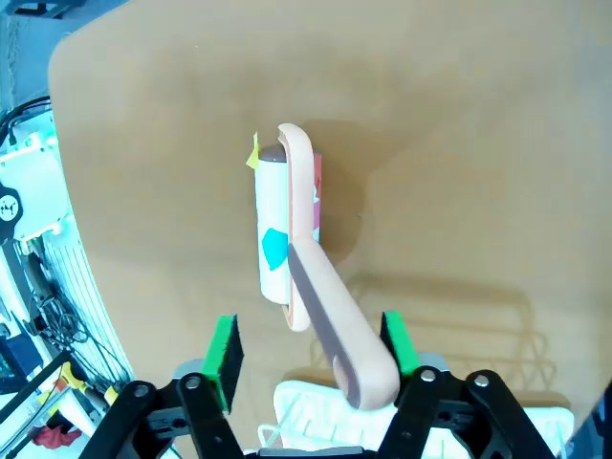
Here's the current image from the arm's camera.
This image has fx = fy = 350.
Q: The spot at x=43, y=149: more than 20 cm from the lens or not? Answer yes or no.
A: Yes
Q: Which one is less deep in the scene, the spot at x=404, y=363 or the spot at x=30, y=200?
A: The spot at x=404, y=363
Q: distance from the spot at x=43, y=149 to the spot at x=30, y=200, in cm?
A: 8.2 cm
